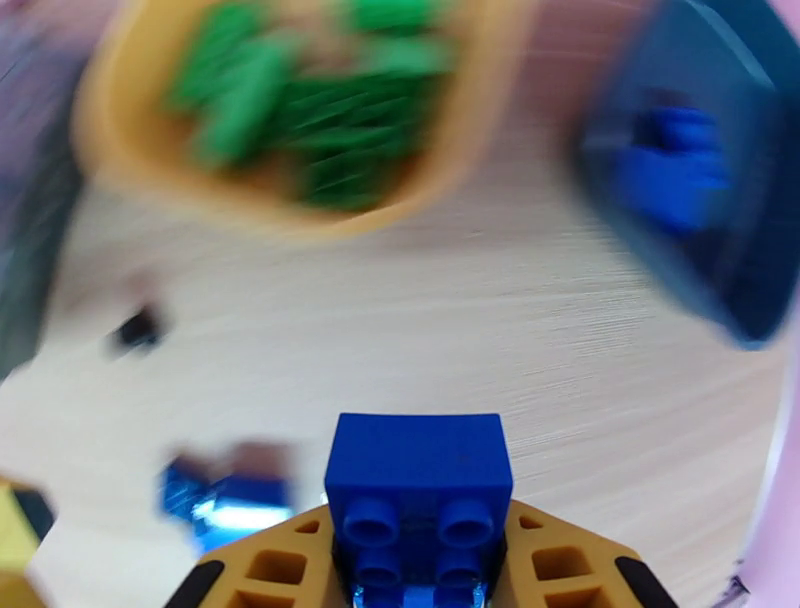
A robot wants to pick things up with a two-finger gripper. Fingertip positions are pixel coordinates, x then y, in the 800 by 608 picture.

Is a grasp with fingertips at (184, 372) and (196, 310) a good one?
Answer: No

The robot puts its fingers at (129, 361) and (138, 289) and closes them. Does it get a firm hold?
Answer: Yes

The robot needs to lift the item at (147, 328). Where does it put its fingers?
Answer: [[143, 363], [145, 293]]

